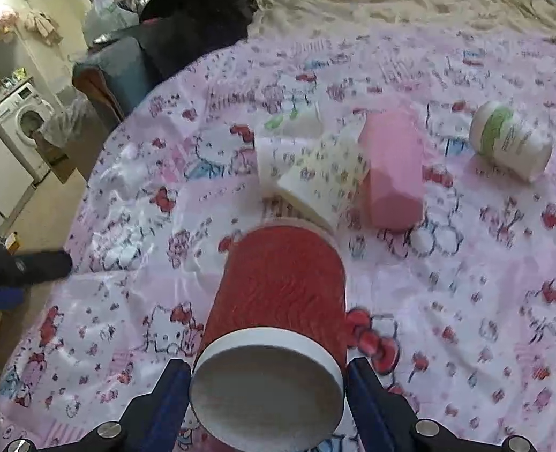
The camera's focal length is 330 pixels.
Prompt: which one is more distant the pink block at (x=391, y=171) or the surface at (x=253, y=199)
Response: surface at (x=253, y=199)

Prompt: I need the actual distance from the small green-and-white cup at (x=509, y=139) to the red ripple-walled paper cup at (x=276, y=311), not the on-screen one. I need it in centimetres. Digits only.
Response: 31.2

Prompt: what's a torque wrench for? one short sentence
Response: It tightens bolts to a set torque.

Prompt: How far off is the surface at (x=237, y=207) from whoever took this picture, in centimetres? Digits only.
Response: 36.2

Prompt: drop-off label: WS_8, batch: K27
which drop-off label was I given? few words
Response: It's WS_8

Prompt: Quick one: the red ripple-walled paper cup at (x=276, y=311) or the small green-and-white cup at (x=509, y=139), which is farther out from the camera?
Response: small green-and-white cup

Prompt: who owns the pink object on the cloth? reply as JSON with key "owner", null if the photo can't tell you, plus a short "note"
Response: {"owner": null, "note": "can't tell from the photo"}

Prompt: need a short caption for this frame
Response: Gripper at a cup on flowery cloth

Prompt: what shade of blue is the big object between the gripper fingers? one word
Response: Red

